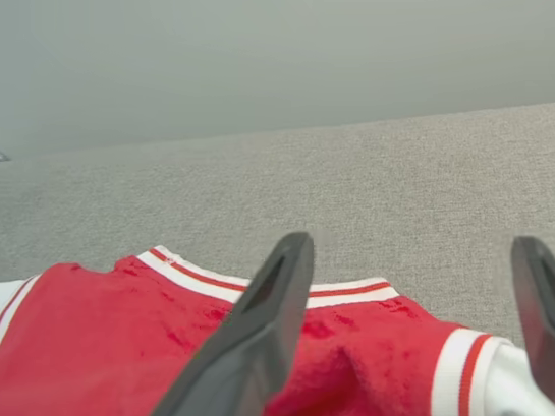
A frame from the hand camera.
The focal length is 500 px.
Looking at this photo, what's the depth of pixel column 185, row 176? No need to be exact.
Answer: Estimated at 43 centimeters.
How far from pixel column 166, row 80 is pixel column 185, row 176? No need to be exact.
Answer: Close to 34 centimeters.
What distance separates pixel column 326, row 385 from the camera? No need to be exact.
Answer: 18 centimeters, roughly.
what is distance between pixel column 469, row 149 and pixel column 326, row 385
No need to be exact.
Answer: I get 25 centimeters.
Which has the lower depth value, pixel column 317, row 200 or pixel column 547, row 67?
Answer: Pixel column 317, row 200 is the nearer one.
Compute the depth of pixel column 469, row 149 in camera coordinates. No need to be exact.
Answer: Close to 36 centimeters.
So which is further, pixel column 166, row 80 or pixel column 477, row 359?
Answer: Pixel column 166, row 80 is more distant.
